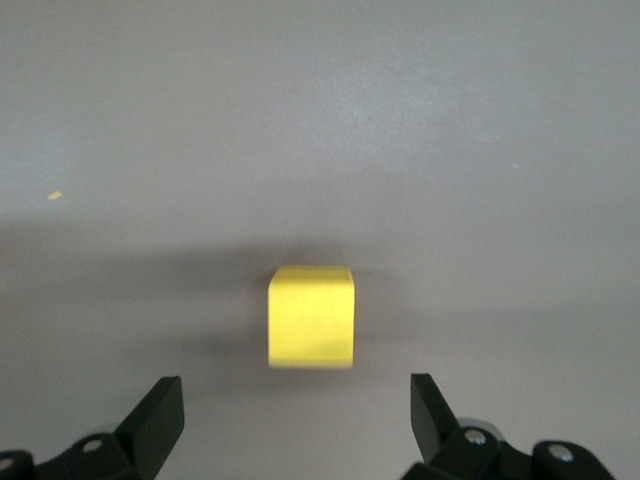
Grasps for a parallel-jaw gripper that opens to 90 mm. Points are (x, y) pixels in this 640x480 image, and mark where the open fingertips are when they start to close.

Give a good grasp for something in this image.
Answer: [[257, 307], [369, 309]]

